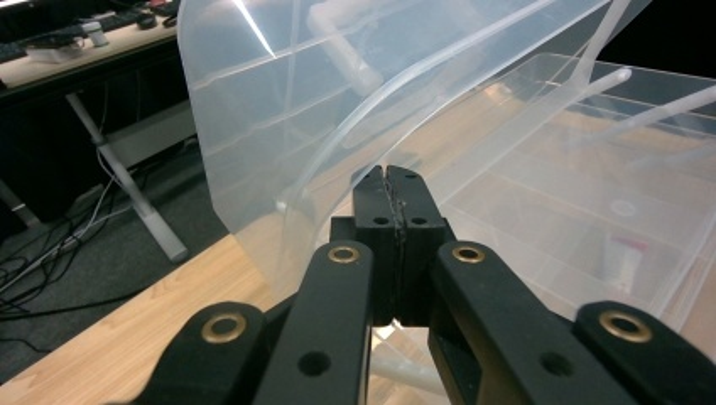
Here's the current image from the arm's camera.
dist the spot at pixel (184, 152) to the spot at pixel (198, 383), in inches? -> 86.2 in
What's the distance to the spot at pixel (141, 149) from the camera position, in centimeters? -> 148.5 cm
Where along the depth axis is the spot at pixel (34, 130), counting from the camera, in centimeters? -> 152.8 cm
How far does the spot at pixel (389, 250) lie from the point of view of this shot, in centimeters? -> 8.7 cm
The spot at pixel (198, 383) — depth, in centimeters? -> 4.9 cm
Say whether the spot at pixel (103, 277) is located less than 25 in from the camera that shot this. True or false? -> False
